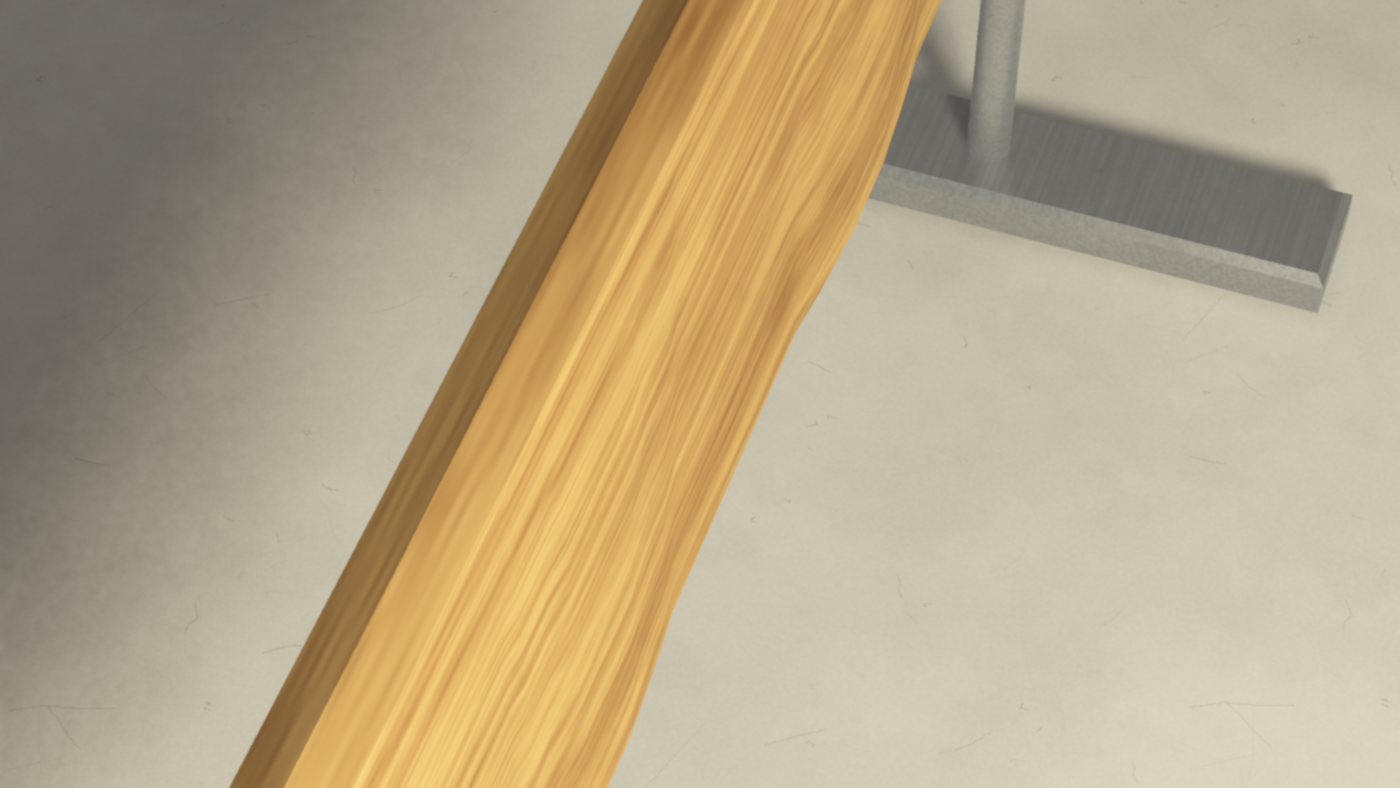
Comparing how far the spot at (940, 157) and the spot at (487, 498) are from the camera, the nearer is the spot at (487, 498).
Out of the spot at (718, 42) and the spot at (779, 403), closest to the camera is the spot at (718, 42).
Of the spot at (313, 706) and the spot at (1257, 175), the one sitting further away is the spot at (1257, 175).
